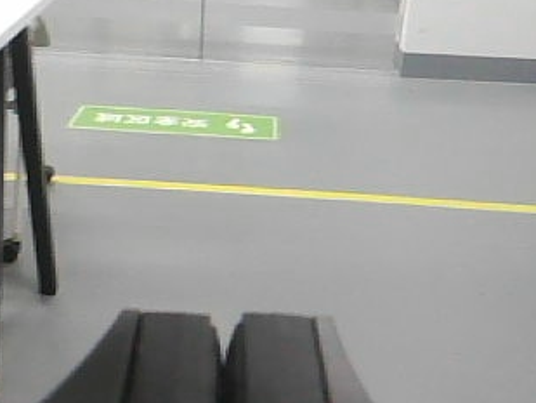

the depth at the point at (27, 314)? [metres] 1.9
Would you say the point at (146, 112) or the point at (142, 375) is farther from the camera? point at (146, 112)
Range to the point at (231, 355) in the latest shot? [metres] 0.1
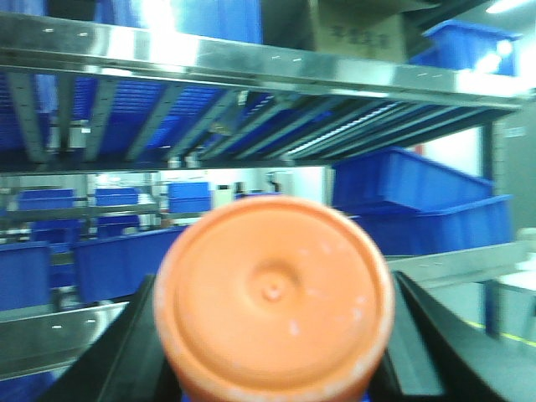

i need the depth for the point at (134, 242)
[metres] 1.4
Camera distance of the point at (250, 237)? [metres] 0.1
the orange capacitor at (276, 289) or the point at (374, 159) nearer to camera orange capacitor at (276, 289)
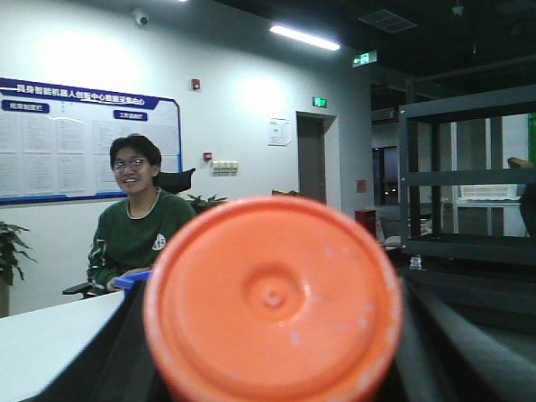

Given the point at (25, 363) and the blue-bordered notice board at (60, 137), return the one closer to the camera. point at (25, 363)
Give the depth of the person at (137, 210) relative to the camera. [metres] 1.9
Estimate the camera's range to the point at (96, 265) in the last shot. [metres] 1.9
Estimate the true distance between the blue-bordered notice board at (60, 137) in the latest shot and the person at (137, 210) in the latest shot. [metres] 1.9
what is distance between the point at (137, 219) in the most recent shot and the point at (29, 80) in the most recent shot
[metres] 2.0
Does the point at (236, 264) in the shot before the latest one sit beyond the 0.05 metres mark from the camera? Yes.
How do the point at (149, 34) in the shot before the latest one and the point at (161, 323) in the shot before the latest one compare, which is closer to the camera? point at (161, 323) in the shot before the latest one
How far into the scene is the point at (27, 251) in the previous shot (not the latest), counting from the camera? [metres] 1.2
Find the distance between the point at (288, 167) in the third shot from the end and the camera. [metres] 3.0
